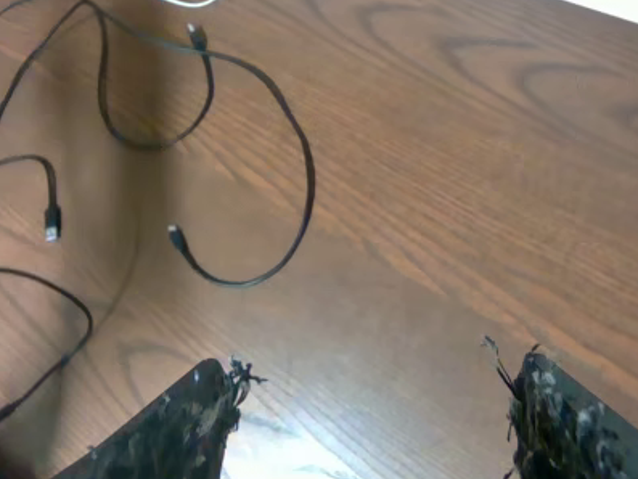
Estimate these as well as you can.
the spot at pixel 524,155 range from camera = 50.6 cm
depth reading for the spot at pixel 76,270 = 62.4 cm
the spot at pixel 400,229 depth from viewpoint = 52.3 cm
the spot at pixel 232,52 z distance from camera = 65.0 cm
distance from camera to the spot at pixel 238,29 = 65.7 cm
the spot at pixel 513,15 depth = 55.2 cm
the spot at pixel 212,457 z-depth = 9.0 cm
